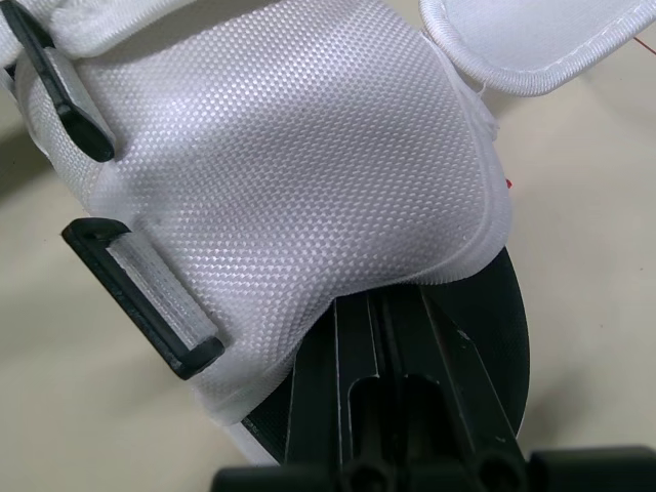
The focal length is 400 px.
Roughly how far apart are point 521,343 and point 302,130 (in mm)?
71

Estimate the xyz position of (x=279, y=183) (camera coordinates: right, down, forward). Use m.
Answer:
(-0.009, -0.012, 0.075)

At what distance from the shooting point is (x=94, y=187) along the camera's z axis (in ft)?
0.273

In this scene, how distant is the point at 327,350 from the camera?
65 millimetres

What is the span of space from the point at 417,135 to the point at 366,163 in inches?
0.50

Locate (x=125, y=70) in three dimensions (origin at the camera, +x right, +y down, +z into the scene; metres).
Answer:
(-0.041, -0.035, 0.079)

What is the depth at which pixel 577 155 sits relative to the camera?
6.29 inches

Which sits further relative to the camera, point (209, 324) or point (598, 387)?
point (598, 387)

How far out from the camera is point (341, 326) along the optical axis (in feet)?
0.216

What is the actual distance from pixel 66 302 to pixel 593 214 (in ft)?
0.576

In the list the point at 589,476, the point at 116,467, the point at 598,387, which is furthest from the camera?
the point at 598,387

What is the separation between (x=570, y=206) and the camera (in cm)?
14.7

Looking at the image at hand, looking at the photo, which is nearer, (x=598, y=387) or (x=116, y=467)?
(x=116, y=467)

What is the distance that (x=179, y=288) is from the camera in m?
0.074

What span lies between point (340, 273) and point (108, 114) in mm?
57

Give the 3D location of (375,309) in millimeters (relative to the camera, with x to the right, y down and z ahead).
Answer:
(8, 11, 69)

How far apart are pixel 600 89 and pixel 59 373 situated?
233 mm

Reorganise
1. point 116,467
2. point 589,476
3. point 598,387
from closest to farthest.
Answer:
point 589,476 < point 116,467 < point 598,387

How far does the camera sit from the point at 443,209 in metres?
0.076

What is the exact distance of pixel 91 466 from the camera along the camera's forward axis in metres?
0.094

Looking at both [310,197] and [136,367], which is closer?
[310,197]

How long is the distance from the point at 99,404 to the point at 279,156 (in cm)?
7.7

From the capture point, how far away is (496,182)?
85mm
